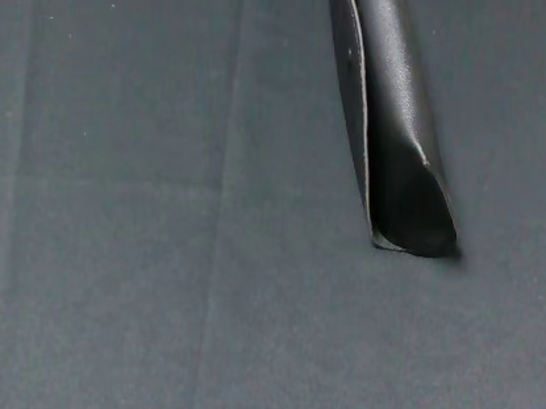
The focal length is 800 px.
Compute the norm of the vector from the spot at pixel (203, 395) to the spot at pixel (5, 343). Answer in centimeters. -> 9.0
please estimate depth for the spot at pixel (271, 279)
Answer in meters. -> 0.378
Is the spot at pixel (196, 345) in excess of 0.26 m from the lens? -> yes
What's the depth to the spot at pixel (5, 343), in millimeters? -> 352
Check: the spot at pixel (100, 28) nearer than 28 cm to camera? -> no
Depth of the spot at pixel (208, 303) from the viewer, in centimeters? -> 36.9
